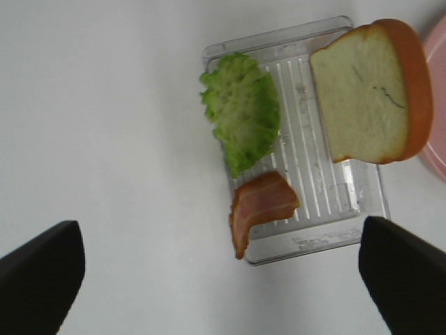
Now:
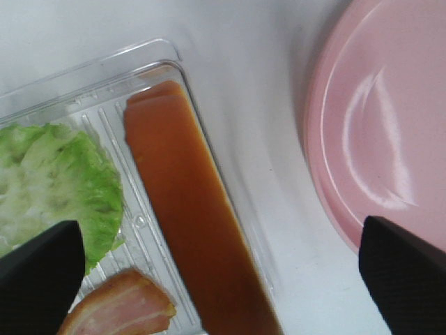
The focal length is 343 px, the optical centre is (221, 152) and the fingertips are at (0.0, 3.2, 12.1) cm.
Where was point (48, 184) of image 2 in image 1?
[244, 101]
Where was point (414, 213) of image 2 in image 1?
out of view
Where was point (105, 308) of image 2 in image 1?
[253, 195]
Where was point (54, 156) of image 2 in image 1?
[252, 84]
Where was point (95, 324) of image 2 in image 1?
[246, 204]
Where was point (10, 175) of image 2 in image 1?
[234, 86]
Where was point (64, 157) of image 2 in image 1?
[257, 86]
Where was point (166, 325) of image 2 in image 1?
[291, 213]
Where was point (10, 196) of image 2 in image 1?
[230, 99]
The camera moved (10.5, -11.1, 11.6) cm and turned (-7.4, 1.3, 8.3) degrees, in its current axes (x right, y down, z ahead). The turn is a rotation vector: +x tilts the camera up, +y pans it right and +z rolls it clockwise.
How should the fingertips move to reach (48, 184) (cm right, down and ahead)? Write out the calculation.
Match in image 1: (244, 101)
Lens distortion: small
With the camera's turn undone = (244, 101) rotated by (7.4, -1.3, -8.3) degrees = (226, 52)
Shift in x = 226 - 48 = 178 px
Pixels from centre = 226 - 221 = 5 px
Depth = (focal length * move right - pixels from centre * move ahead) / shift = (343 * 10.5 - 5 * 11.6) / 178 = (3601.5 - 58) / 178 = 3543.5 / 178 = 19.9 cm
Right of the camera = (x - centre x) * depth / focal length = (48 - 221) * 19.9 / 343 = -10.0 cm
Down from the camera = (y - centre y) * depth / focal length = (184 - 152) * 19.9 / 343 = 1.9 cm
From the fingertips = (right, down, depth) - fingertips = (-10.0, 1.9, 19.9) - (0.0, 3.2, 12.1) = (-10.0, -1.3, 7.8) cm
Is that point where the fingertips would close? no
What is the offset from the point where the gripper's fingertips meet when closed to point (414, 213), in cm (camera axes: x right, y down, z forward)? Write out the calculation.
Match in image 1: out of view, so can't triangulate
Depth ~ 22.8 cm
Right of the camera = (x - centre x) * depth / focal length = (414 - 221) * 22.8 / 343 = 12.8 cm
Down from the camera = (y - centre y) * depth / focal length = (213 - 152) * 22.8 / 343 = 4.1 cm
From the fingertips = (right, down, depth) - fingertips = (12.8, 4.1, 22.8) - (0.0, 3.2, 12.1) = (12.8, 0.9, 10.7) cm
Is that point where the fingertips would close? no
